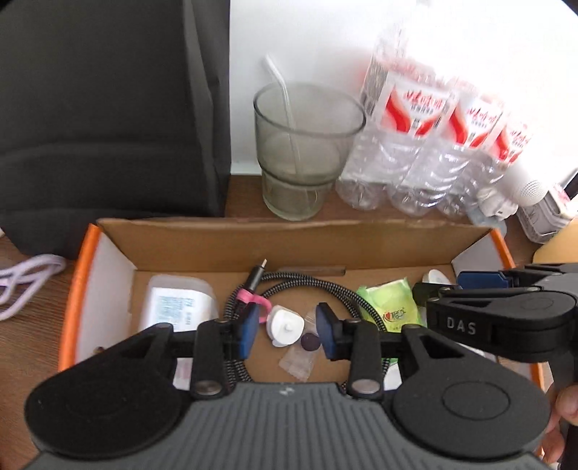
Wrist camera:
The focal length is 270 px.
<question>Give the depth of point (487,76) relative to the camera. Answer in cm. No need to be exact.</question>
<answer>14 cm</answer>
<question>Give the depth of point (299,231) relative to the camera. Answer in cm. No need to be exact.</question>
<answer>18 cm</answer>
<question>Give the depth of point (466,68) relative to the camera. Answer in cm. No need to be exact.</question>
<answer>15 cm</answer>
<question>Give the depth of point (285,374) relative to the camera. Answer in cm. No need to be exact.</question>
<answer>18 cm</answer>
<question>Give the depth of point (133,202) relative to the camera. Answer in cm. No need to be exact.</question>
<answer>16 cm</answer>
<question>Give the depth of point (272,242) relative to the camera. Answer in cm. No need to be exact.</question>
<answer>19 cm</answer>
